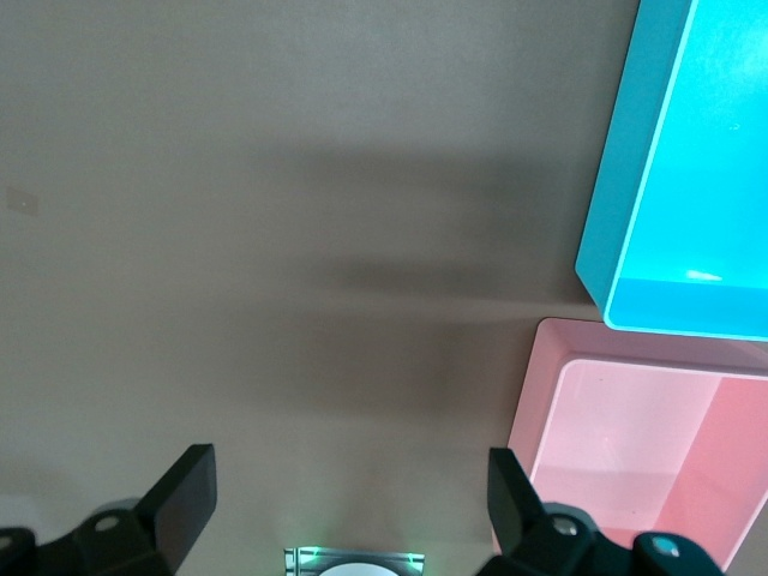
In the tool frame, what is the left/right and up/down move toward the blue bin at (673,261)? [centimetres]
Right 30.4 cm, up 5.3 cm
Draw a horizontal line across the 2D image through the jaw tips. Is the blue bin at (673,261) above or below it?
Above
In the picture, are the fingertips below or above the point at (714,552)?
Above
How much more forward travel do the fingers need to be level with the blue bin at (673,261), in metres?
About 0.309 m
